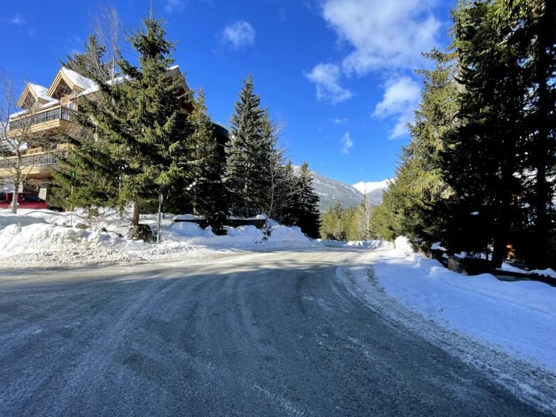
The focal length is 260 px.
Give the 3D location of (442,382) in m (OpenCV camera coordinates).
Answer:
(1.60, 1.68, 2.45)

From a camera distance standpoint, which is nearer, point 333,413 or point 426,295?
point 333,413

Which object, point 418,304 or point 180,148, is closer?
point 418,304

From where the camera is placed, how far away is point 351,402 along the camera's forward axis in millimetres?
2098

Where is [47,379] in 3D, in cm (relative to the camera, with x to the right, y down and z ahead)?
(-206, 153, 229)

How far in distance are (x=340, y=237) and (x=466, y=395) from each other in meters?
71.7

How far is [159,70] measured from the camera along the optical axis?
44.9 feet

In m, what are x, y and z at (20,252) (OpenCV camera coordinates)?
(-9.15, 1.56, 9.16)

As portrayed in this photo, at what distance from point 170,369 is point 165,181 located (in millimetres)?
10952

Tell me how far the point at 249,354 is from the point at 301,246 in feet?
59.6

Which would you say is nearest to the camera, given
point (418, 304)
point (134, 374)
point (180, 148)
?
point (134, 374)

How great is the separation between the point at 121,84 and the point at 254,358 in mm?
16321

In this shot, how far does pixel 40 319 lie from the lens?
365 centimetres

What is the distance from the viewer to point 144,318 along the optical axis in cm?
380

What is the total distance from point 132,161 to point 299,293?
1204 cm

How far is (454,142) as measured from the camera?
8.29m

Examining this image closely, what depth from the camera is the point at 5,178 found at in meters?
26.0

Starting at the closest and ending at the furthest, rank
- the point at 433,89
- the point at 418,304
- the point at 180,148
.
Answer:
the point at 418,304 < the point at 180,148 < the point at 433,89

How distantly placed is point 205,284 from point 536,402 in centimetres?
547

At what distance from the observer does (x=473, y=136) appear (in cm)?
787

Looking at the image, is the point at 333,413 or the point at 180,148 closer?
the point at 333,413

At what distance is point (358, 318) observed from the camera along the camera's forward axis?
414 cm

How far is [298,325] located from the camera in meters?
3.75
